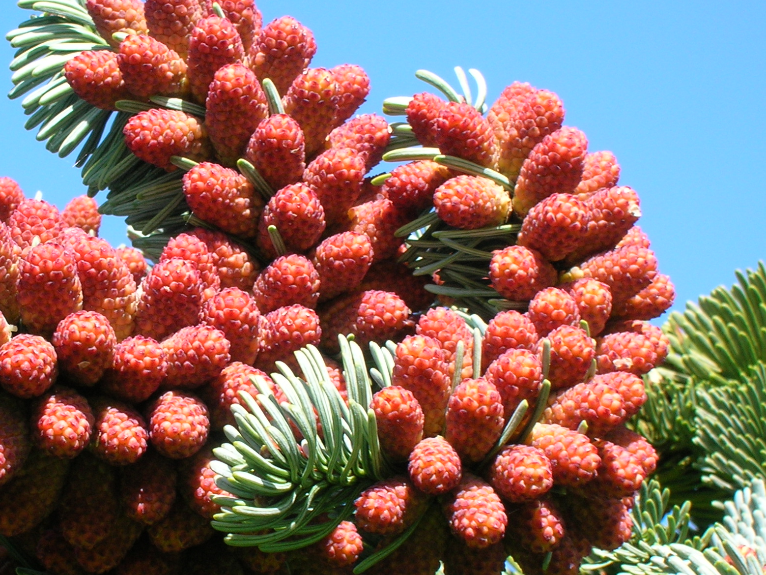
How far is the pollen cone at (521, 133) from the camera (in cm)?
47.5
